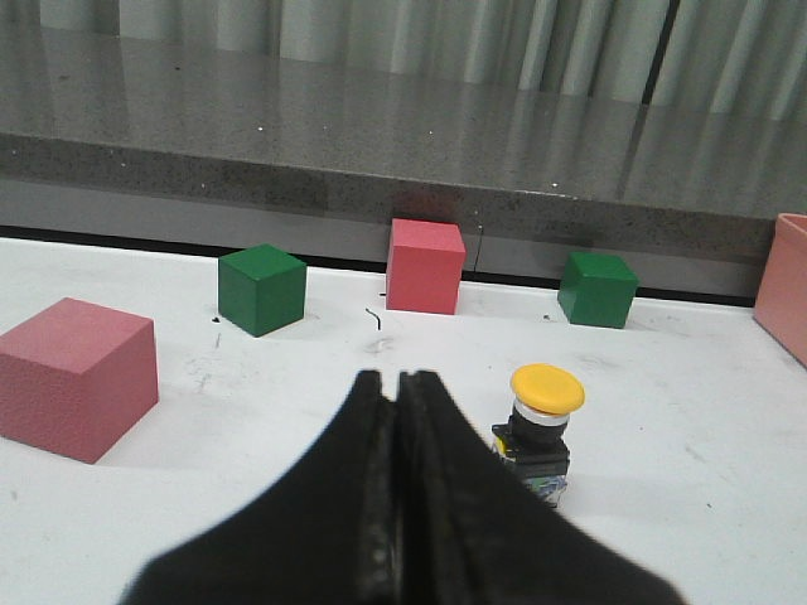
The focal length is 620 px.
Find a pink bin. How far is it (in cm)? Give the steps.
Position in the image: (779, 309)
Edge pixels: (780, 214), (780, 342)
Span in the image = 342 − 214 = 128 px
Physical span ≈ 11.3 cm
Distance from the camera = focal length × physical span ÷ span in the image = 620 × 11.3 ÷ 128 = 54.7 cm
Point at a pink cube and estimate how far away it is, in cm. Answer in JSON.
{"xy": [80, 362], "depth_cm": 31.9}
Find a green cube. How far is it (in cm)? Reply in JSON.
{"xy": [261, 280], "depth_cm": 44.8}
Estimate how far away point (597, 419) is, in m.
0.427
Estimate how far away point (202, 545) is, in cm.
6.1
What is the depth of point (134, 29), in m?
1.084
